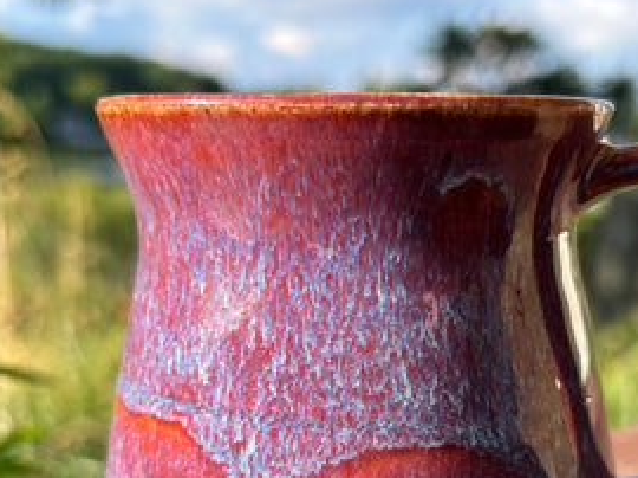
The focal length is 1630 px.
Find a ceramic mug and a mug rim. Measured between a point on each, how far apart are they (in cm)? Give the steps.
Ceramic mug: at (395, 429), depth: about 27.0 cm
Mug rim: at (346, 102), depth: about 25.8 cm
Difference in the image plane: about 5.2 cm
Depth difference = 27.0 - 25.8 = 1.2 cm
Total distance = sqrt(difference in the image plane^2 + depth difference^2) = sqrt(5.2^2 + 1.2^2) = 5.3 cm
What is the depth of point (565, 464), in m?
0.289
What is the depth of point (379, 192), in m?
0.267
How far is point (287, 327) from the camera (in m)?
0.271
